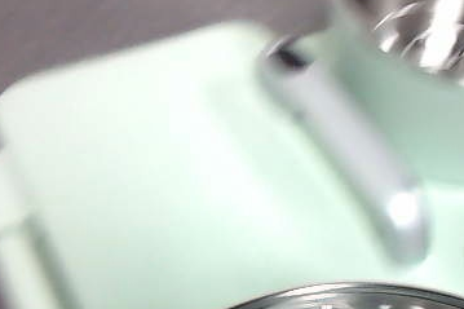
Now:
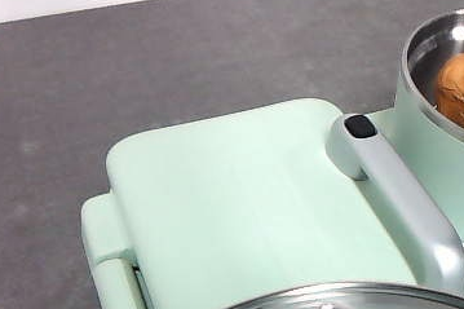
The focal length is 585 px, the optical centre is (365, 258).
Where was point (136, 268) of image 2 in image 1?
[42, 245]
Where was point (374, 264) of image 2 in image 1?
[322, 220]
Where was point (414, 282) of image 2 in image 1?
[370, 237]
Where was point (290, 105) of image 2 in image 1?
[212, 34]
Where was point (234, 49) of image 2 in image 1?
out of view
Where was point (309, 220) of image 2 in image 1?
[244, 173]
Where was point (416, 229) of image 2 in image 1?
[368, 177]
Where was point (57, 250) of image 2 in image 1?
out of view
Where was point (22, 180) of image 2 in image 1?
out of view
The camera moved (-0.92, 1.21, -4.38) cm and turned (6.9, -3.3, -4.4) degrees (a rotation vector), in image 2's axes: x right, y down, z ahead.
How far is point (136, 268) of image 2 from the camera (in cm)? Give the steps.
Match in image 1: (42, 245)
Lens distortion: small
Corrected for the turn = (42, 245) rotated by (-6.9, 3.3, 4.4) degrees = (83, 292)
Parallax in x = 83 − 136 = -53 px
Pixels from centre = 83 − 365 = -282 px
Depth = (focal length × move right − pixels from centre × move ahead) / parallax = (585 × (-0.92) − (-282) × (-4.38)) / (-53) = (-538.2 − 1235.16) / (-53) = -1773.36 / (-53) = 33.5 cm
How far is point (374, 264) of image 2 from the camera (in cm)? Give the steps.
Match in image 1: (322, 220)
Lens distortion: small
Corrected for the turn = (322, 220) rotated by (-6.9, 3.3, 4.4) degrees = (356, 289)
Parallax in y = 289 − 264 = 25 px
Pixels from centre = 289 − 258 = 31 px
Depth = (focal length × move down − pixels from centre × move ahead) / parallax = (585 × 1.21 − 31 × (-4.38)) / 25 = (707.85 − (-135.78)) / 25 = 843.63 / 25 = 33.7 cm
